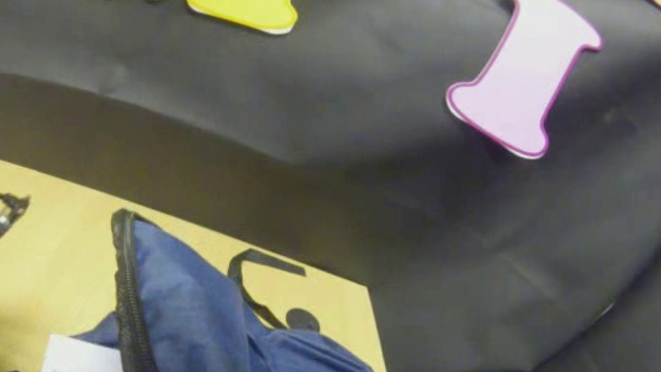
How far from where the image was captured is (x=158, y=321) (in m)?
0.119

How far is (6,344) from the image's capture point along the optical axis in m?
0.278

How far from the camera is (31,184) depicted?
1.736 feet

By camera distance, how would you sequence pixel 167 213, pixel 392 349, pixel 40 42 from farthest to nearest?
pixel 392 349 → pixel 167 213 → pixel 40 42

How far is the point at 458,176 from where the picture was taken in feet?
1.904

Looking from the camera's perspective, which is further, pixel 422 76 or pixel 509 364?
pixel 509 364

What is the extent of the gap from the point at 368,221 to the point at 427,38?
1.084ft

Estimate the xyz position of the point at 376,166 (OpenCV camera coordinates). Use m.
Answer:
(0.067, -0.035, 0.577)

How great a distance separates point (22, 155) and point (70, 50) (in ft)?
0.779

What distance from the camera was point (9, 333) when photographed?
0.290 m

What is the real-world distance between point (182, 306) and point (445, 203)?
1.734 feet

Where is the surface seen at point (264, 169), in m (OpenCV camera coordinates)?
(-0.092, -0.029, 0.577)

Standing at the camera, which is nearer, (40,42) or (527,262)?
(40,42)

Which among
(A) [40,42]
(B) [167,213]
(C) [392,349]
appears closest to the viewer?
(A) [40,42]

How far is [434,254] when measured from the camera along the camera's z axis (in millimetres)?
651

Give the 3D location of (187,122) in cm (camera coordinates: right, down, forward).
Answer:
(-19.0, -11.0, 53.6)

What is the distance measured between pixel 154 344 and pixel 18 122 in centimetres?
62.7

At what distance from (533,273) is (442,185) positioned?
0.259m

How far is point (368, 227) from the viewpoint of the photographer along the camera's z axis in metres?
0.635

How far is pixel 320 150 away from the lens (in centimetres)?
56.4

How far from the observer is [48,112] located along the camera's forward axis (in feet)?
1.675

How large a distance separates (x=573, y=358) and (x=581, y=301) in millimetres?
139

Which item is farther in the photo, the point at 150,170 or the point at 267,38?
the point at 150,170
